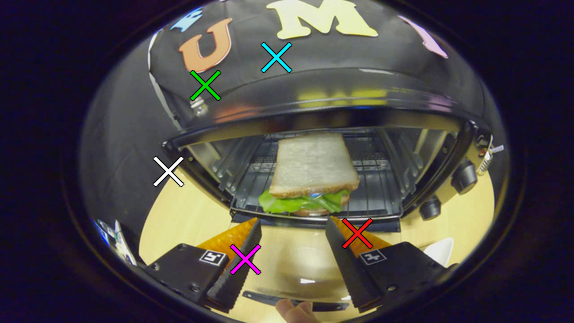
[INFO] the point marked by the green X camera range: 16.1 inches
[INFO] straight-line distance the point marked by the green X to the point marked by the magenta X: 24.2 inches
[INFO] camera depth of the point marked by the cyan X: 14.1 inches
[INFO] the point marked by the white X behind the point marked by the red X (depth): 23.8 inches
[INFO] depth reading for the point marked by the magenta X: 3.1 inches
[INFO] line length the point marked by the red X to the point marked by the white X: 40.6 inches
